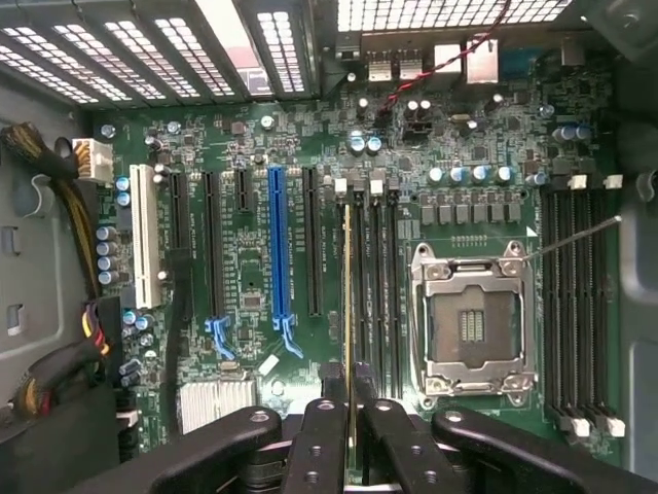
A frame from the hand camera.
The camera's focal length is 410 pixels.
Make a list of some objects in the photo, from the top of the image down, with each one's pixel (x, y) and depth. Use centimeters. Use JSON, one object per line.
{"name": "black cable bundle", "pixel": [24, 142], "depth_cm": 18.6}
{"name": "black PCIe slot", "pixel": [309, 175], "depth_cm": 24.7}
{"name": "black RAM slot", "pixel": [243, 179], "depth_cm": 24.5}
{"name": "green computer motherboard", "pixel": [261, 192], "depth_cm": 25.4}
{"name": "white PCI slot", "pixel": [144, 205], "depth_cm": 24.1}
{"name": "black PCIe slot", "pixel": [375, 213], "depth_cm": 24.9}
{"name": "black PCIe slot", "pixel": [213, 223], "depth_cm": 24.6}
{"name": "black PCIe slot", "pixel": [359, 226], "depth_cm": 25.0}
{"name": "black PCIe slot", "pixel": [180, 238], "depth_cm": 24.7}
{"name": "black PCIe slot", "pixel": [599, 247], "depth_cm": 24.6}
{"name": "black RAM slot", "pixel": [583, 249], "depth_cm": 24.6}
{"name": "black PCIe slot", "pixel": [393, 259], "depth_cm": 25.1}
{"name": "black PCIe slot", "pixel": [567, 260], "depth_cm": 24.6}
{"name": "blue PCIe slot", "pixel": [284, 321], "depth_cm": 24.1}
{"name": "blue PCIe slot", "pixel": [217, 327], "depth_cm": 24.1}
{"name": "silver CPU socket", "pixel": [472, 332], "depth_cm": 25.0}
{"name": "black PCIe slot", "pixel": [552, 379], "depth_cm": 24.9}

